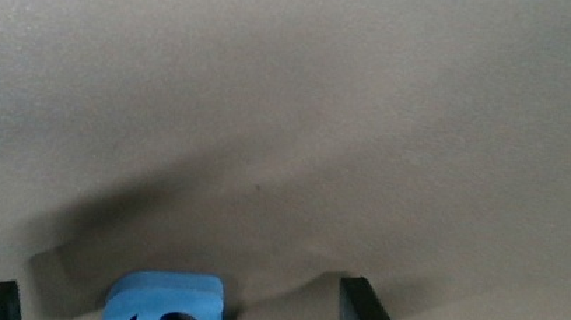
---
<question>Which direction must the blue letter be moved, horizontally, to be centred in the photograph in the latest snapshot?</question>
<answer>right</answer>
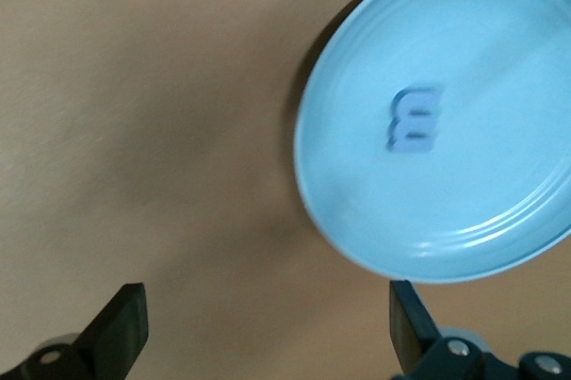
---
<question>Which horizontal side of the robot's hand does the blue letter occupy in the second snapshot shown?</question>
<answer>right</answer>
